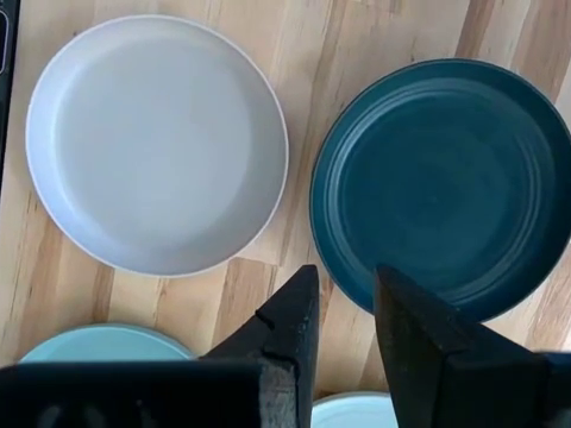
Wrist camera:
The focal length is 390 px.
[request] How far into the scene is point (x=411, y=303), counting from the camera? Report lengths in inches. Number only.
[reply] 3.1
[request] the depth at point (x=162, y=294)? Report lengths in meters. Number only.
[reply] 0.323
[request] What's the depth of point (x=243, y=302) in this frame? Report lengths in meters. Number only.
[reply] 0.322
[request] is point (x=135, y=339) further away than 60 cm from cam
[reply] No.
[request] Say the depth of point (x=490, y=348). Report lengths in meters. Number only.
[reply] 0.059
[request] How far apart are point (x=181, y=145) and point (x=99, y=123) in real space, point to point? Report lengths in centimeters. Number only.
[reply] 6.2
